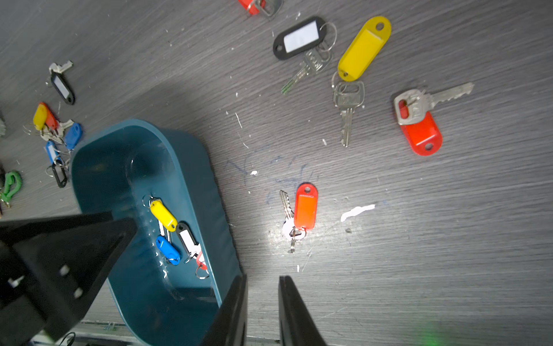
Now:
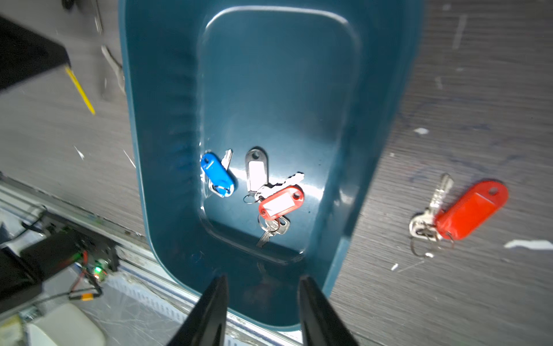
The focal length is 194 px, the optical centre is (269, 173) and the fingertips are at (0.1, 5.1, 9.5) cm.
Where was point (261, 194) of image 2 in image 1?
[195, 252]
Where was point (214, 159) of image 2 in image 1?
[163, 238]
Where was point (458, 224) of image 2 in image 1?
[306, 219]
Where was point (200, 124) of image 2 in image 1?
[144, 221]
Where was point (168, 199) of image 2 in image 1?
[134, 282]
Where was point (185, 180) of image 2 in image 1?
[144, 264]
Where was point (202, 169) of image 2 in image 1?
[158, 250]
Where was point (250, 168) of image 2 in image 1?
[182, 236]
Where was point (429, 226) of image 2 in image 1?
[294, 228]
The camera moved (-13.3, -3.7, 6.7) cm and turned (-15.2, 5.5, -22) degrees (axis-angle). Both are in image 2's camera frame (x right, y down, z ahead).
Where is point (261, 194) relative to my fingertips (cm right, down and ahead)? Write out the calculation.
Match in image 1: (195, 252)
Lens distortion: small
Without the rotation = (195, 252) rotated by (15.2, -5.5, 22) degrees = (163, 164)
Shift in x = 163 - 261 = -98 px
Pixels from centre = 163 - 269 = -106 px
Depth = (focal length · move right - pixels from centre · move ahead) / shift = (194 · (-13.3) - (-106) · 6.7) / (-98) = (-2580.2 - (-710.2)) / (-98) = -1870 / (-98) = 19.1 cm
Right of the camera ≈ -0.7 cm
Down from the camera ≈ 1.9 cm
From the fingertips = (right, down, depth) - fingertips = (-0.7, 1.9, 19.1) - (0.1, 5.1, 9.5) = (-0.8, -3.2, 9.6) cm
If I closed now, would that point be between the fingertips? no
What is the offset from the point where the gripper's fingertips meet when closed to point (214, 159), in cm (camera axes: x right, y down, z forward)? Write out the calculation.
Match in image 1: (163, 238)
Lens distortion: small
Without the rotation = (163, 238) rotated by (15.2, -5.5, 22) degrees = (133, 139)
Shift in x = 133 - 214 = -81 px
Pixels from centre = 133 - 269 = -136 px
Depth = (focal length · move right - pixels from centre · move ahead) / shift = (194 · (-13.3) - (-136) · 6.7) / (-81) = (-2580.2 - (-911.2)) / (-81) = -1669 / (-81) = 20.6 cm
Right of the camera = (x - centre x) · depth / focal length = (214 - 269) · 20.6 / 194 = -5.8 cm
Down from the camera = (y - centre y) · depth / focal length = (159 - 173) · 20.6 / 194 = -1.5 cm
From the fingertips = (right, down, depth) - fingertips = (-5.8, -1.5, 20.6) - (0.1, 5.1, 9.5) = (-5.9, -6.6, 11.1) cm
If I closed now, would that point be between the fingertips? no
